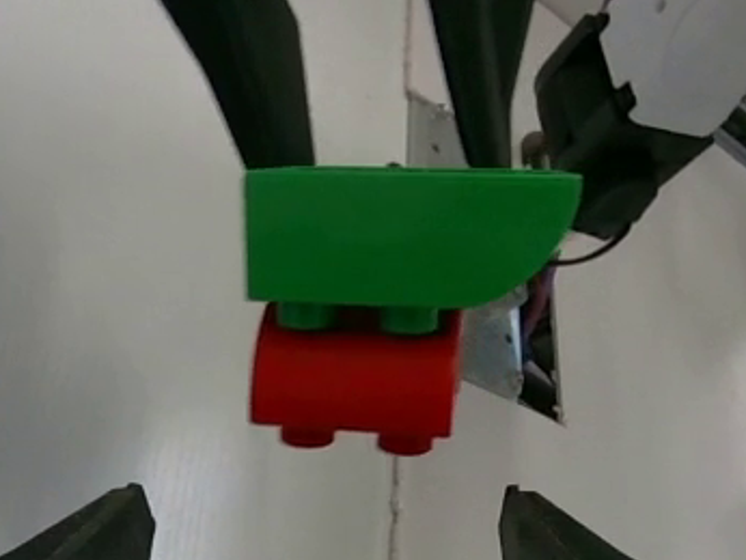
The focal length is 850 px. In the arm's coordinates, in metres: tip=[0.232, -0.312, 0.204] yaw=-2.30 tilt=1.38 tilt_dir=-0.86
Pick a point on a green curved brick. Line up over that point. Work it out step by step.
Green curved brick: pixel (382, 238)
Where the gripper would land: (321, 510)
Offset right in the image ≈ -0.016 m (as if seen from straight overhead; perspective puts the point's pixel right of the landing spot)
Offset up in the image ≈ 0.026 m
Image right, in the arm's axes = (cos(yaw), sin(yaw)) = (cos(-2.30), sin(-2.30)) = (-0.666, -0.746)
Image up, in the arm's axes = (-sin(yaw), cos(yaw)) = (0.746, -0.666)
Move = offset right × image right + offset up × image up = -0.016 × (-0.666, -0.746) + 0.026 × (0.746, -0.666) = (0.030, -0.005) m
New position = tip + move = (0.232, -0.312) + (0.030, -0.005) = (0.262, -0.317) m
Length of the move = √(0.030² + (-0.005)²) = 0.030 m
Lined up to begin with (within 0.02 m)? 0.030 ≥ 0.02, so no
